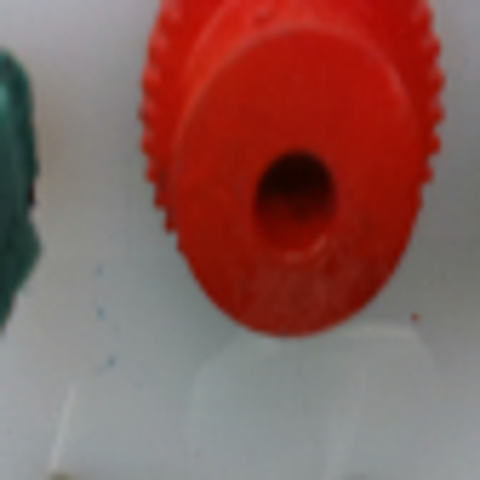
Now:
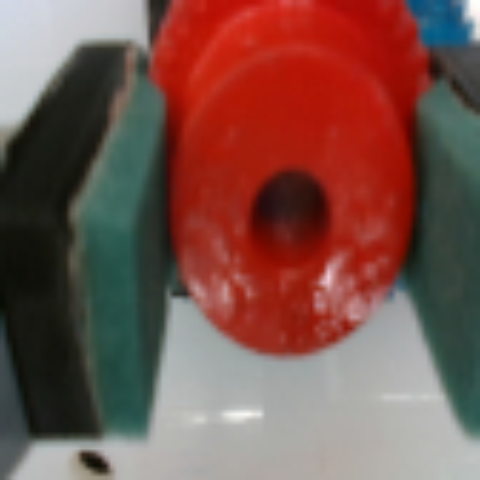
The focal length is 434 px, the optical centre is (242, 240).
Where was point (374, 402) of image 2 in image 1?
out of view
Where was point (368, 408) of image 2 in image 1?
out of view
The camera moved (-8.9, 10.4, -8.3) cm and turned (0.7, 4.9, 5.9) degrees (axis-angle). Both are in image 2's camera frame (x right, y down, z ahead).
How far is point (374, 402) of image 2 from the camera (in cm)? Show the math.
Match in image 1: out of view, so can't triangulate
Depth ≈ 35.3 cm
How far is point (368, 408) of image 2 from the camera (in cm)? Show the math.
Match in image 1: out of view, so can't triangulate
Depth ≈ 35.5 cm
